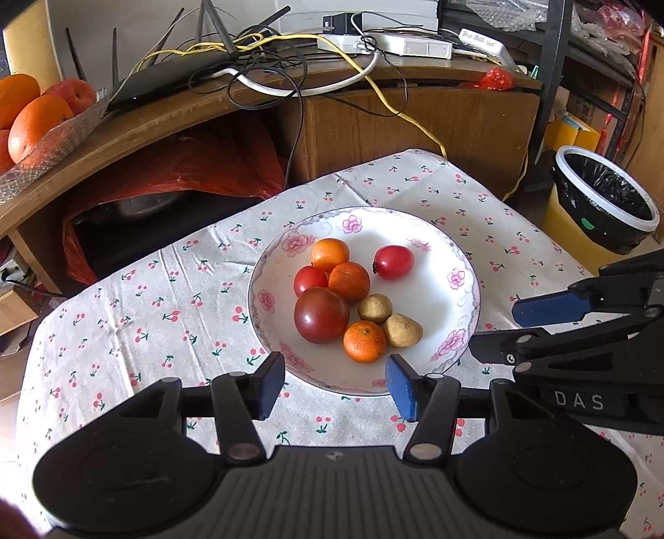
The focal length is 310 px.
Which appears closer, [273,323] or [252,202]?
[273,323]

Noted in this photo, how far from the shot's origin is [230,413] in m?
0.075

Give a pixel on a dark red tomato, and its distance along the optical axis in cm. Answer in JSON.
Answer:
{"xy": [322, 315], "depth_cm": 21.1}

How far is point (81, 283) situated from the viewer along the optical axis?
32.3 centimetres

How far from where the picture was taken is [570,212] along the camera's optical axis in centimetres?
42.2

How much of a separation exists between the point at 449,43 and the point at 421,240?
40.8cm

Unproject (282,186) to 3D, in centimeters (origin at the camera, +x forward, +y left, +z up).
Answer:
(46.3, 7.9, 15.8)

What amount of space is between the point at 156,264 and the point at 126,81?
0.299m

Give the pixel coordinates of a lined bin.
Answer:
(606,199)

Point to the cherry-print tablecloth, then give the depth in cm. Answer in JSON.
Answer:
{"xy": [125, 315], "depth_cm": 25.7}

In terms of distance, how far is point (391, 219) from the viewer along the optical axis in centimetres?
28.6

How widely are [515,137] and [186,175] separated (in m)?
0.539

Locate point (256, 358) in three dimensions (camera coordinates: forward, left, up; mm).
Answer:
(236, 61, -56)

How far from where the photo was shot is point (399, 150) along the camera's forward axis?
398 millimetres

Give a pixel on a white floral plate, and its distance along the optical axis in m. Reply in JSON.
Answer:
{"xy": [436, 299], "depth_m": 0.250}

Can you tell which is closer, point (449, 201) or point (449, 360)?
point (449, 360)

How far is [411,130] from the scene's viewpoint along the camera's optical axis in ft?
1.241

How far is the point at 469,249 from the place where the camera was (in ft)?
0.970

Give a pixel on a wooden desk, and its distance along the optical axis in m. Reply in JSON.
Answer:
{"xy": [417, 113], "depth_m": 0.359}

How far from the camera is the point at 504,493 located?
42 millimetres

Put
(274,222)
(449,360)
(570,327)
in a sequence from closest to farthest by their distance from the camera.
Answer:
(449,360) < (570,327) < (274,222)

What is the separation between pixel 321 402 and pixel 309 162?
30.4 centimetres
